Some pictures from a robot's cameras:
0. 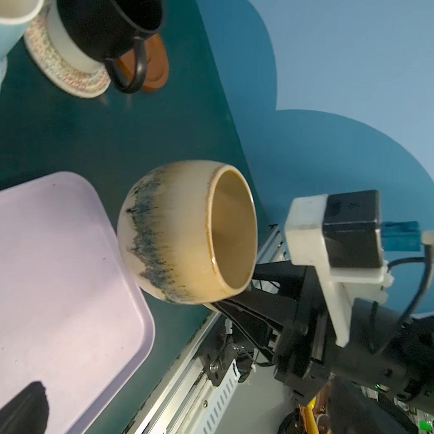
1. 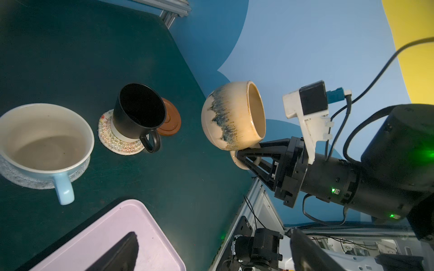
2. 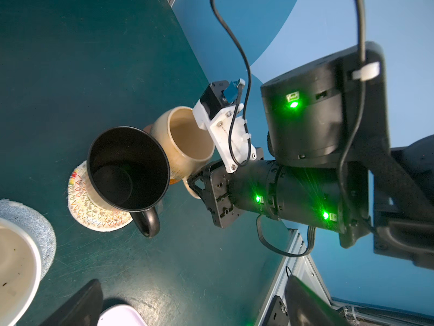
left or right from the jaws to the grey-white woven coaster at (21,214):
Left
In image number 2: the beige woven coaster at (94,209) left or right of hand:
Left
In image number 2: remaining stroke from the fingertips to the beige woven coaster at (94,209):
14.9 cm
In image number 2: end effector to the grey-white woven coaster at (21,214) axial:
11.1 cm
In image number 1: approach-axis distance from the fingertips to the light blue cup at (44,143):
16.7 cm
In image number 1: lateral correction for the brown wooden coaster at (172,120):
Left
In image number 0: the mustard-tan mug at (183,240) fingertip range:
8.7 cm
